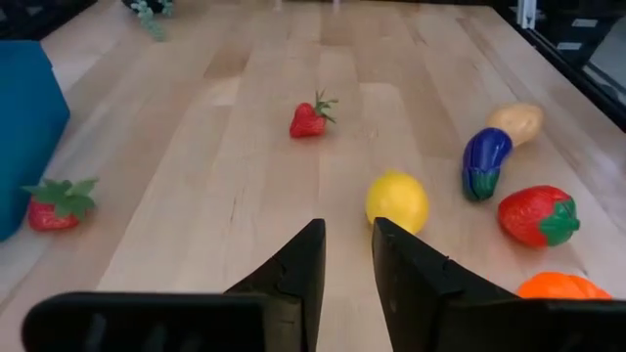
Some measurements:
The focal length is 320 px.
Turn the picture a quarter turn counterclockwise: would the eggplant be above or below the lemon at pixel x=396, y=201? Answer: above
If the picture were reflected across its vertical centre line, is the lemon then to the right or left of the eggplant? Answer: right
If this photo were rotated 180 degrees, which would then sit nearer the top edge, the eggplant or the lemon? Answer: the lemon
